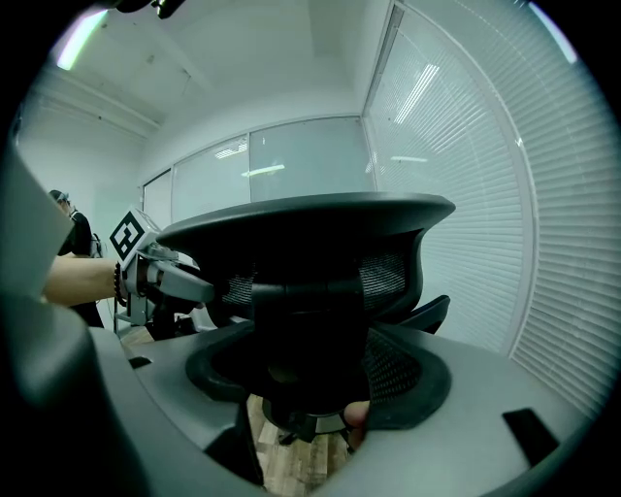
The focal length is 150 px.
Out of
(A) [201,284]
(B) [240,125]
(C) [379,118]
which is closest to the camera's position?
(A) [201,284]

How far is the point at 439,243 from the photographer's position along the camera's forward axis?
0.586 meters

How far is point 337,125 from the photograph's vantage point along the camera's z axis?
1.280 metres

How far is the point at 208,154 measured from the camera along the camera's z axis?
1401mm

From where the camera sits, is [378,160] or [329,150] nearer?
[378,160]

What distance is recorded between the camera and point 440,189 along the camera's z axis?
529mm

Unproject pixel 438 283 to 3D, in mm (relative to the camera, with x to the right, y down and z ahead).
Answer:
(634, 182, 598)

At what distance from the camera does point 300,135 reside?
1.315 m

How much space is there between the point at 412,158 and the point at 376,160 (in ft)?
1.908

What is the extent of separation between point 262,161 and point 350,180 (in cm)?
92.9

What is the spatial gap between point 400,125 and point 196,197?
212.0 centimetres

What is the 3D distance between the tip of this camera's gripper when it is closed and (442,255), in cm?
77.7

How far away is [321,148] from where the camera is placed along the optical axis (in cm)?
131.2

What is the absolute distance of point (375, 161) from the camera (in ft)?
4.017

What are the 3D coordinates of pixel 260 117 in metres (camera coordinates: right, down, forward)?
(-0.611, -1.520, 1.320)

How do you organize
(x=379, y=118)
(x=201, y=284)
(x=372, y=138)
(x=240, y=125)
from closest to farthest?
1. (x=201, y=284)
2. (x=379, y=118)
3. (x=372, y=138)
4. (x=240, y=125)

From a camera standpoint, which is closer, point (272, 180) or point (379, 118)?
point (379, 118)

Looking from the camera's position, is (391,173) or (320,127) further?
(320,127)

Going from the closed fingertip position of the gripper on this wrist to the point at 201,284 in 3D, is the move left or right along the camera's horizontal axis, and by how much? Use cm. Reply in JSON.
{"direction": "left", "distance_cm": 13.7}

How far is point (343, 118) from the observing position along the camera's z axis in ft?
4.162

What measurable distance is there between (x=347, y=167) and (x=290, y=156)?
586 mm

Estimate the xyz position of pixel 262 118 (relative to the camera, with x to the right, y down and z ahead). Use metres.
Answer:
(-0.584, -1.497, 1.319)

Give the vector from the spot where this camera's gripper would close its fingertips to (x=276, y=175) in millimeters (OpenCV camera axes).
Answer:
(-364, -787, 1255)

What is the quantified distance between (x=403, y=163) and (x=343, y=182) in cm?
61.5

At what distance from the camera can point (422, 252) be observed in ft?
2.382

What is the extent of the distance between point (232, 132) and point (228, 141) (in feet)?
0.416
